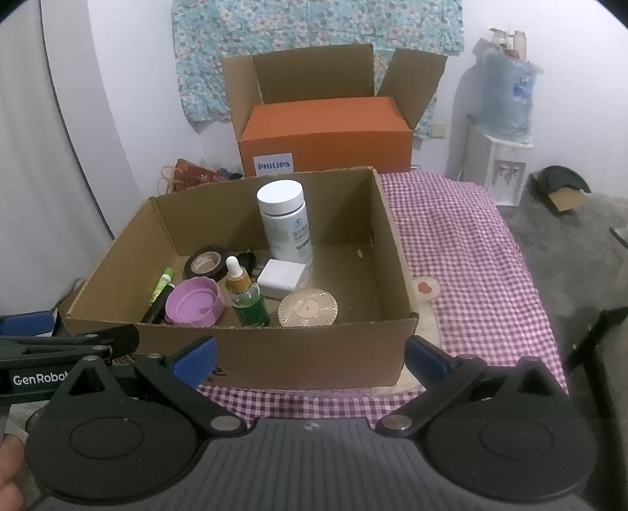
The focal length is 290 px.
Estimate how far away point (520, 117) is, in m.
0.916
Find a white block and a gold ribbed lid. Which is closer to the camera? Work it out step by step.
White block: at (281, 277), depth ≈ 32.8 cm
Gold ribbed lid: at (308, 309), depth ≈ 27.1 cm
Comparison: 27.1 < 32.8
Closer: gold ribbed lid
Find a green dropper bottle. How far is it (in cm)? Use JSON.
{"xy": [247, 299], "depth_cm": 27.2}
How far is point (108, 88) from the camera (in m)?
0.676
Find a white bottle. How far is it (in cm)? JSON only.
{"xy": [285, 222], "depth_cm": 31.5}
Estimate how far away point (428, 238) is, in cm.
39.7
